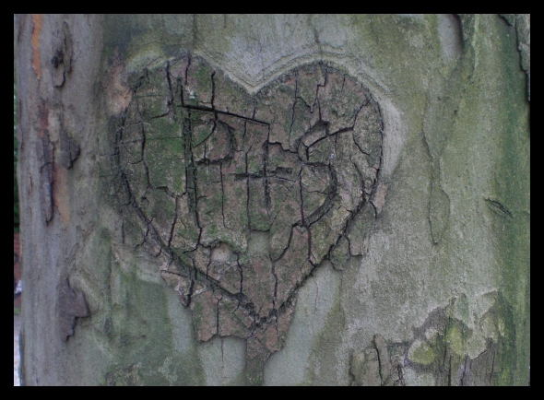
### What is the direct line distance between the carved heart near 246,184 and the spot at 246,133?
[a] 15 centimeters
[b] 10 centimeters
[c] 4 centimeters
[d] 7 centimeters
c

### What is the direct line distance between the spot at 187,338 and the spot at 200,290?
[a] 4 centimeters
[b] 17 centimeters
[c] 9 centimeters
a

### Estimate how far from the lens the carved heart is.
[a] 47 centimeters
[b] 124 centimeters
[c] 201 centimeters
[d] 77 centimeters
a

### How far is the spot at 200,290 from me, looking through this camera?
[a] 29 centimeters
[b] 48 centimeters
b

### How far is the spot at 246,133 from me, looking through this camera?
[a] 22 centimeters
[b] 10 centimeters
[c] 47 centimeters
c

